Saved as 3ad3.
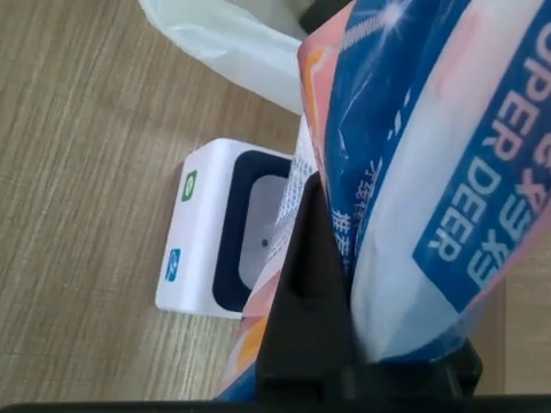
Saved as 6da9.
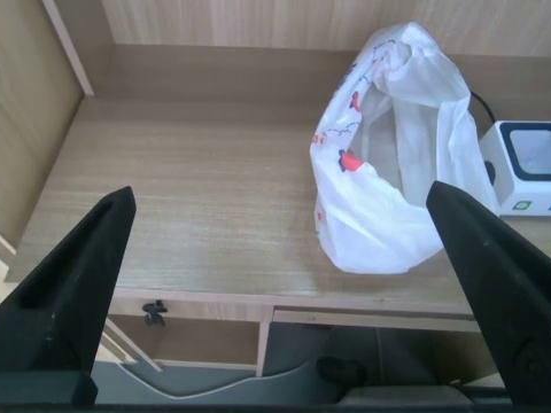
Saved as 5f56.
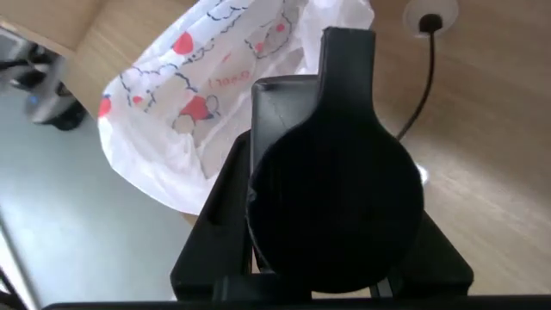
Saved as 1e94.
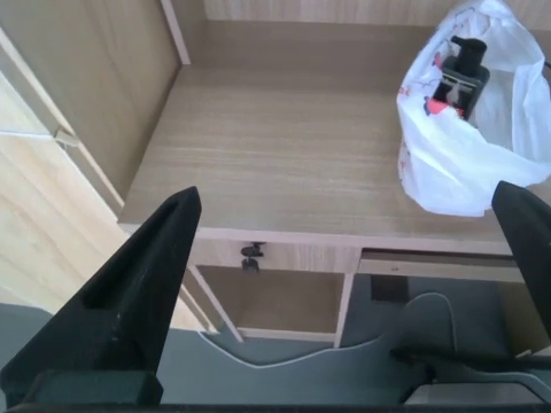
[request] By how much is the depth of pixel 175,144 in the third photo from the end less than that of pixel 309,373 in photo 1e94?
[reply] 19.2 inches
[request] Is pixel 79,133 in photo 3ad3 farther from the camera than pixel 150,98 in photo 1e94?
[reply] no
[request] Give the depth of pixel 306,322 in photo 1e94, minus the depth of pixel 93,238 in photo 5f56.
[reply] -18.4 inches
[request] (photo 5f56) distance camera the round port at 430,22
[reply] roughly 12.7 inches
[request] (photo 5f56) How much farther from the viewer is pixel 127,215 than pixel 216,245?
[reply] roughly 53.0 inches
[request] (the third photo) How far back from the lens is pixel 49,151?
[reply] roughly 69.8 inches
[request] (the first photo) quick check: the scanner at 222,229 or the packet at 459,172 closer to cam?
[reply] the packet
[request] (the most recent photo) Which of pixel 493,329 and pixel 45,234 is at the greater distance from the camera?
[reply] pixel 493,329
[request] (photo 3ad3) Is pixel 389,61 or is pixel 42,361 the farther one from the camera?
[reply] pixel 42,361
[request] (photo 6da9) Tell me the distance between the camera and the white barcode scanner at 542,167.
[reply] roughly 19.7 inches
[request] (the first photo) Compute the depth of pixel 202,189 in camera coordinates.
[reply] roughly 7.8 inches
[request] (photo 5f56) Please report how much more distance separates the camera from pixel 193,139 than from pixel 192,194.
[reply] roughly 3.4 inches
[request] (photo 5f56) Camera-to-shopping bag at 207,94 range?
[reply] roughly 15.8 inches
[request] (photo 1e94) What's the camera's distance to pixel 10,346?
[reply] roughly 47.3 inches
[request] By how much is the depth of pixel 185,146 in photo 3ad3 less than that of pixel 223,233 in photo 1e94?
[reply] 9.7 inches
